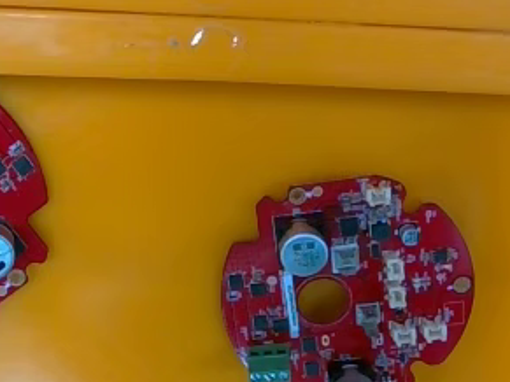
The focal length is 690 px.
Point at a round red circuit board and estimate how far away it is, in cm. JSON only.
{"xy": [400, 288], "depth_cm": 24.4}
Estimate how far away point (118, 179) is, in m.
0.24
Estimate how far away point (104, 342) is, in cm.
25.9
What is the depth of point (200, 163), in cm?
23.9
